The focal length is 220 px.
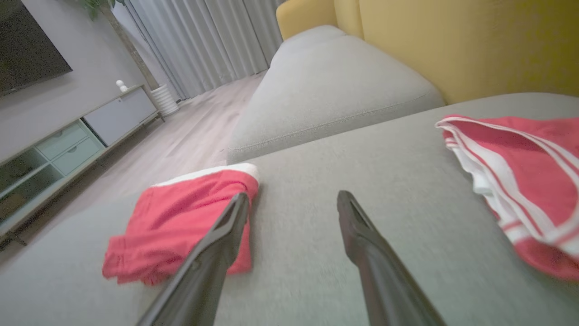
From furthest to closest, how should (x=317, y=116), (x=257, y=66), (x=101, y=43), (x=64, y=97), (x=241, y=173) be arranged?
(x=257, y=66)
(x=101, y=43)
(x=64, y=97)
(x=317, y=116)
(x=241, y=173)

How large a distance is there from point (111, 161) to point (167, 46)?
6.976 ft

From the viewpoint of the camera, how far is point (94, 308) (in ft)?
0.790

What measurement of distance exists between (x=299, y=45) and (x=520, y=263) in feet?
5.575

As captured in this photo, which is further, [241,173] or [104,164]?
[104,164]

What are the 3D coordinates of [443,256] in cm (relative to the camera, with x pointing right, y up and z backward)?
(11.7, -5.7, -16.7)

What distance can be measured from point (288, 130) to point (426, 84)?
336 mm

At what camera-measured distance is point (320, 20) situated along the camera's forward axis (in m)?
2.283

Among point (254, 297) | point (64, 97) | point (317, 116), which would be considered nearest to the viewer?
point (254, 297)

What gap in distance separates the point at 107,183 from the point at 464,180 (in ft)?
7.503

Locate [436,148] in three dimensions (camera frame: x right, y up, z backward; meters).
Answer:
(0.176, 0.040, -0.264)

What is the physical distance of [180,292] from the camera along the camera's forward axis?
0.061 m

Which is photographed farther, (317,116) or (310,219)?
(317,116)

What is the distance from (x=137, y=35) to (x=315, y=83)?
385.4 centimetres

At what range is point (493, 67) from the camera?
1.307 ft

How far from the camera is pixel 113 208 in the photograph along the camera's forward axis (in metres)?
0.443

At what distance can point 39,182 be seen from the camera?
1.576 metres

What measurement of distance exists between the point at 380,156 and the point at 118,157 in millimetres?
2787

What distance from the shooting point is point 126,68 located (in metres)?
2.820

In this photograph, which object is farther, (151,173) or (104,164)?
(104,164)

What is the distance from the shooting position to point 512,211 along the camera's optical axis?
15.3 cm

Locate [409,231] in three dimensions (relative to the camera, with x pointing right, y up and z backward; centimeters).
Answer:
(10.3, -4.3, -19.1)

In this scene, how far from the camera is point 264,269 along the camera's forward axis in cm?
20.6
